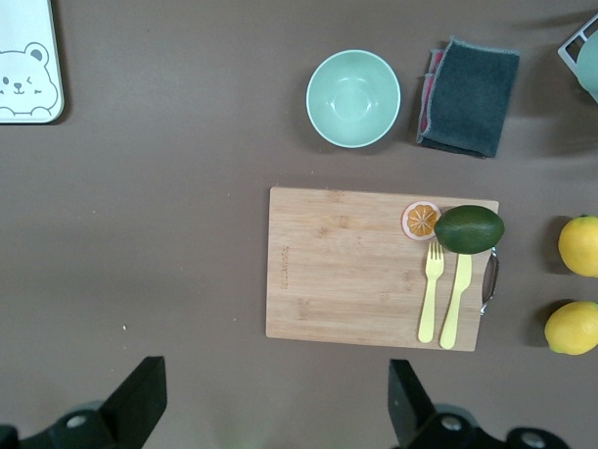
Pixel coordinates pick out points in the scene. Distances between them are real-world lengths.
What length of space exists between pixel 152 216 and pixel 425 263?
1.384ft

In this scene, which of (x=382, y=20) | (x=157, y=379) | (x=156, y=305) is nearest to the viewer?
(x=157, y=379)

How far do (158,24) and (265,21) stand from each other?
0.153m

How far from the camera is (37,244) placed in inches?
24.14

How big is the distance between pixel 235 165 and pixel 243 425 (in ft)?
1.465

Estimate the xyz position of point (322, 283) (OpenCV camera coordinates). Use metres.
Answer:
(0.036, 0.090, 0.576)

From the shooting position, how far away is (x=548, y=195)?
1.765 ft

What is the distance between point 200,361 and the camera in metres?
0.634

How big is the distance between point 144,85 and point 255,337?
0.420 m

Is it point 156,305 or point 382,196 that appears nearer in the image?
point 382,196

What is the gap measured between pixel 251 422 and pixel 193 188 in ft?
1.344

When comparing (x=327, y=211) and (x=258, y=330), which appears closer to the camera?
(x=327, y=211)

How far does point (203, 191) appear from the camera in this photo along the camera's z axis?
577 millimetres

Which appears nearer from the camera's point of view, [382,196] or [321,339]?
[382,196]

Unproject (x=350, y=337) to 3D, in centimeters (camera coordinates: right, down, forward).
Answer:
(8.2, 17.8, 59.1)

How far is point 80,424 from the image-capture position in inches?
4.08

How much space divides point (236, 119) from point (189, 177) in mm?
113

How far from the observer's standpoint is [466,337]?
57.8cm

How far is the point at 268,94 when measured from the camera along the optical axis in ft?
1.778

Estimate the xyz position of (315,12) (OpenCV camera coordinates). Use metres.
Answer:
(0.023, -0.289, 0.516)

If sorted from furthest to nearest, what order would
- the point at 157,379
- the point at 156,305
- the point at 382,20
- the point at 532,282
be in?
1. the point at 156,305
2. the point at 532,282
3. the point at 382,20
4. the point at 157,379

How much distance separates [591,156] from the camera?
524 mm

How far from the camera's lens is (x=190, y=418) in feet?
2.156
